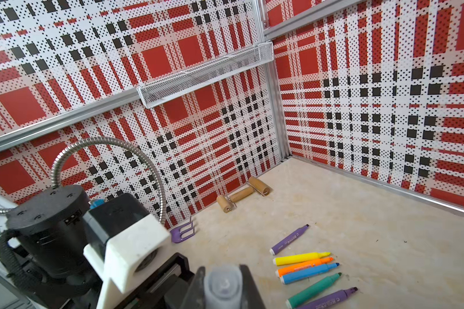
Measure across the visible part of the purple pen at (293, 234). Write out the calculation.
Real size ≈ 12.4 cm
Endpoints: (270, 253), (308, 224)
Size in pixels = √((308 − 270)² + (253 − 224)²) = 48 px
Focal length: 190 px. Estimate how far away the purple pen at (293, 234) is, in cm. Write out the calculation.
Depth = focal length × real size / size in pixels = 190 × 12.4 / 48 = 49.1 cm
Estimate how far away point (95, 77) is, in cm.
53.3
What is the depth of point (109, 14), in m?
0.510
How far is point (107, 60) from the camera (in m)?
0.534
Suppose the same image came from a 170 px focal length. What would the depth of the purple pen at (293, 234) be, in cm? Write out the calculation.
Depth = focal length × real size / size in pixels = 170 × 12.4 / 48 = 43.9 cm
